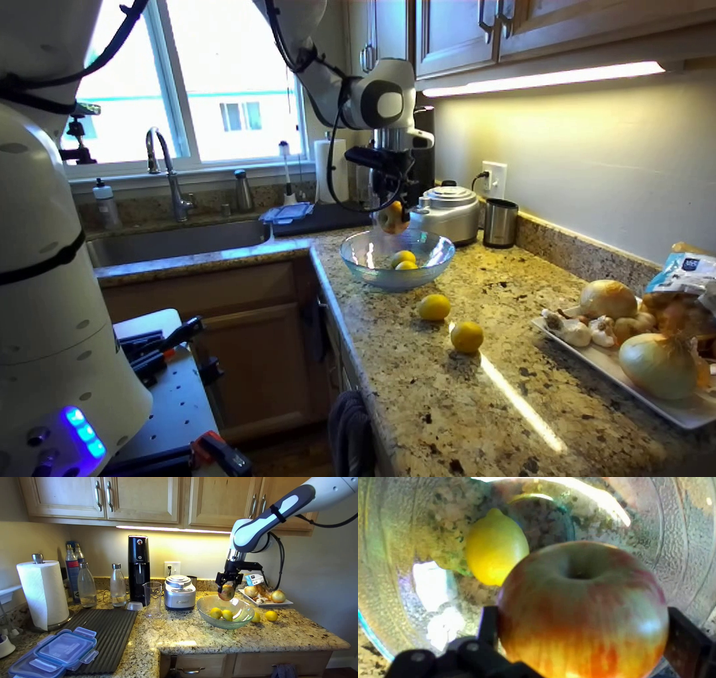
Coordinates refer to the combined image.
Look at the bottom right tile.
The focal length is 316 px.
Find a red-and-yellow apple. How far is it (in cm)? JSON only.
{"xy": [583, 620], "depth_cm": 12.4}
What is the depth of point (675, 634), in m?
0.15
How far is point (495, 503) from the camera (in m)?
0.31
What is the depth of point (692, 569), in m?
0.28
